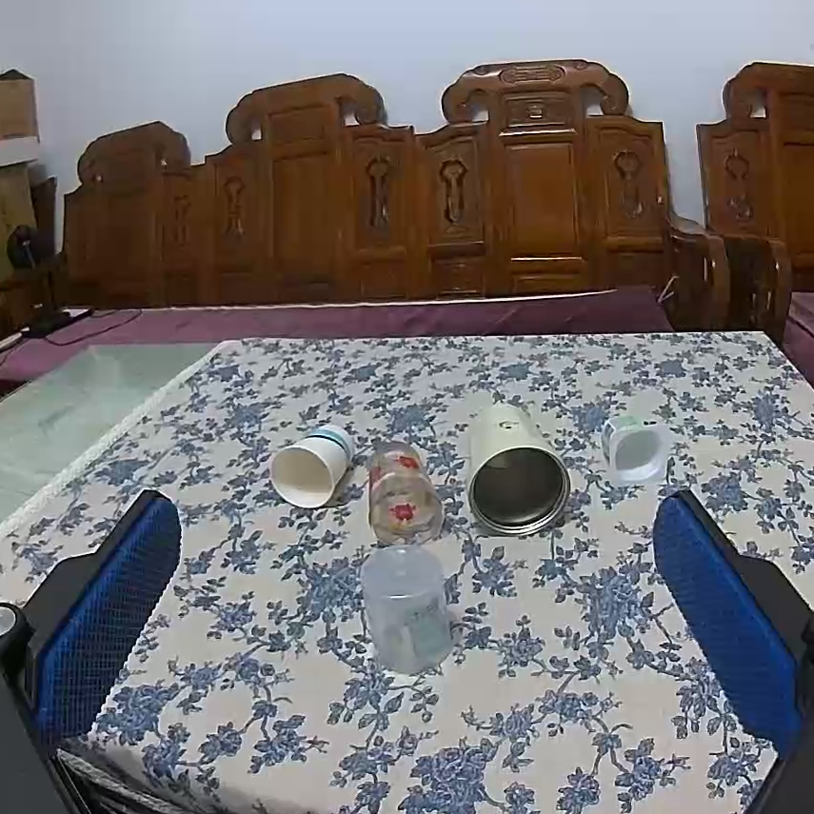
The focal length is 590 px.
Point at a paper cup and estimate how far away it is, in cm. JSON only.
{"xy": [311, 470], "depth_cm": 57.4}
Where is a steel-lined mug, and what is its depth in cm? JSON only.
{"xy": [516, 472], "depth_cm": 53.4}
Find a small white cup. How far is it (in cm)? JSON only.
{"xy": [635, 448], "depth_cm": 55.4}
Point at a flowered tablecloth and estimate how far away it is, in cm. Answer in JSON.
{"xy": [564, 723], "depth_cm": 31.3}
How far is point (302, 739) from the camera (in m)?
0.317
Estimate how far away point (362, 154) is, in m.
1.677
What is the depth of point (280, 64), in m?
1.690
